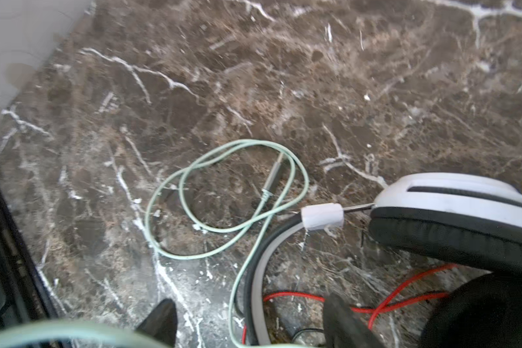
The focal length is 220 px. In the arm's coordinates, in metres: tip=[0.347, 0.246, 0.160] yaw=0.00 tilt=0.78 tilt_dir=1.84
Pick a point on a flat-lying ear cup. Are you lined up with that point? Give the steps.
Flat-lying ear cup: at (479, 243)
Going straight down, the gripper lands at: (284, 271)
Error right in the picture ~ 0.121 m
Error up in the picture ~ 0.024 m
Picture right, in the arm's axes = (cos(yaw), sin(yaw)) = (cos(0.00), sin(0.00)) = (1.000, 0.000)
Picture up, in the arm's axes = (-sin(yaw), cos(yaw)) = (0.000, 1.000)
Move = error right * picture right + error up * picture up = 0.121 * (1.000, 0.000) + 0.024 * (0.000, 1.000) = (0.121, 0.024) m
Goal = tip + move = (0.347, 0.246) + (0.121, 0.024) = (0.468, 0.270) m
Distance to move = sqrt(0.121**2 + 0.024**2) = 0.123 m
Lined up (within 0.02 m)? 0.123 >= 0.02, so no
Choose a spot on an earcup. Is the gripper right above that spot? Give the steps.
Earcup: at (503, 333)
Going straight down, the gripper lands at: (284, 271)
Error right in the picture ~ 0.128 m
Error up in the picture ~ -0.021 m
Picture right, in the arm's axes = (cos(yaw), sin(yaw)) = (cos(0.00), sin(0.00)) = (1.000, 0.000)
Picture up, in the arm's axes = (-sin(yaw), cos(yaw)) = (0.000, 1.000)
Move = error right * picture right + error up * picture up = 0.128 * (1.000, 0.000) + (-0.021) * (0.000, 1.000) = (0.128, -0.021) m
Goal = tip + move = (0.347, 0.246) + (0.128, -0.021) = (0.475, 0.225) m
Distance to move = sqrt(0.128**2 + (-0.021)**2) = 0.130 m
Lined up (within 0.02 m)? 0.130 >= 0.02, so no
